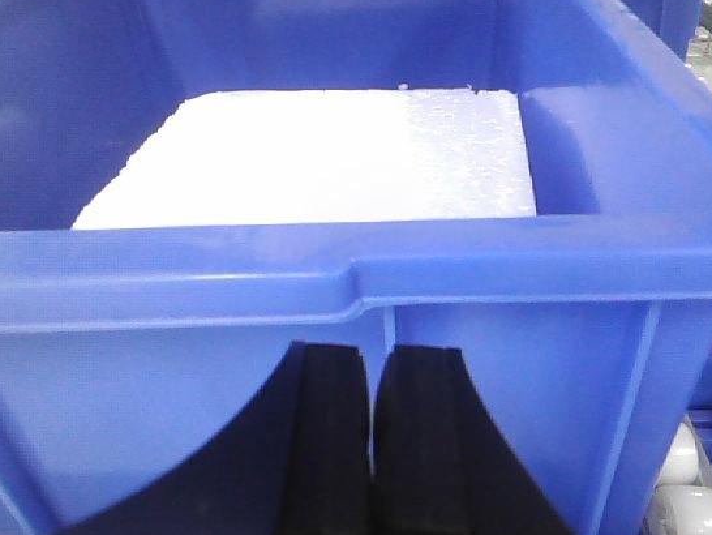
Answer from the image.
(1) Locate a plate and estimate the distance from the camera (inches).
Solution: No plate in view, so I can't say.
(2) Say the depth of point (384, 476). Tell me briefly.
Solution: Around 3.2 inches.
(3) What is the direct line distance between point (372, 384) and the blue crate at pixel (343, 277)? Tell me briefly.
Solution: About 2.7 inches, straight-line.
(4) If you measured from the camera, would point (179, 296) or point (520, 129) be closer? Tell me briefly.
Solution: Point (179, 296) is closer.
